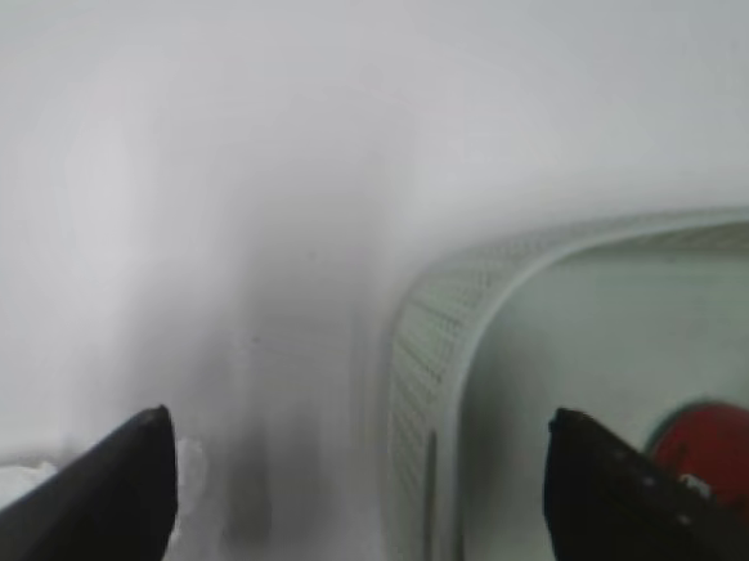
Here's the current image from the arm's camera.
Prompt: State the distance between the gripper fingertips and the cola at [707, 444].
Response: 147 mm

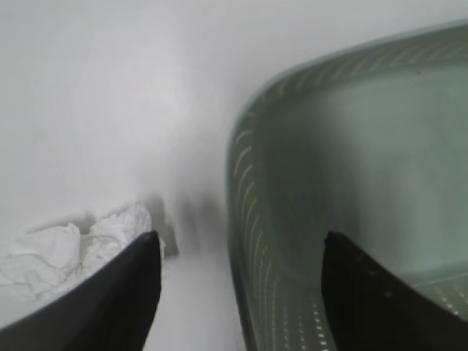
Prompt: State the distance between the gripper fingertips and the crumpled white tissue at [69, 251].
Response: 119 mm

